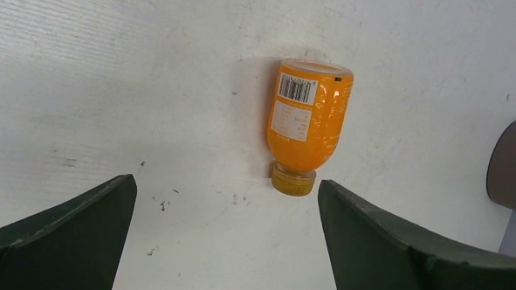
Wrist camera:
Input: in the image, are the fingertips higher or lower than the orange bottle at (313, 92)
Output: lower
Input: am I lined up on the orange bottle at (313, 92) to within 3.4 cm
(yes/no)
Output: no
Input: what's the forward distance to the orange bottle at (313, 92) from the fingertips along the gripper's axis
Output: 12.1 cm
